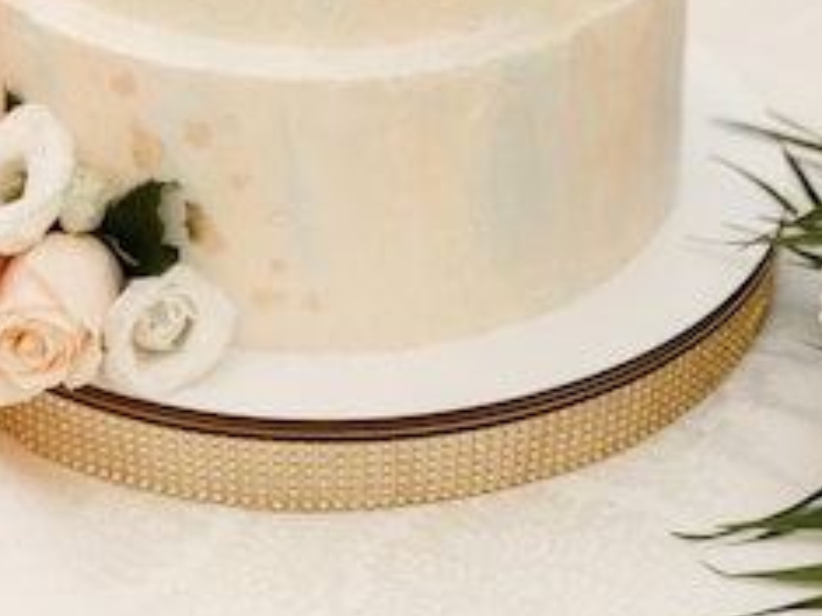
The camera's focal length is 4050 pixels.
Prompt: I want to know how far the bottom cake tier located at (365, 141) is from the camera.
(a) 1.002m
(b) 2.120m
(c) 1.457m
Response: (c) 1.457m

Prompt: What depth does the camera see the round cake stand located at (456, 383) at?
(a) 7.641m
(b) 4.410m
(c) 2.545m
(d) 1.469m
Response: (d) 1.469m

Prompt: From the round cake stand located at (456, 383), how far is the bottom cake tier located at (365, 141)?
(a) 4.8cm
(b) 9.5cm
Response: (b) 9.5cm

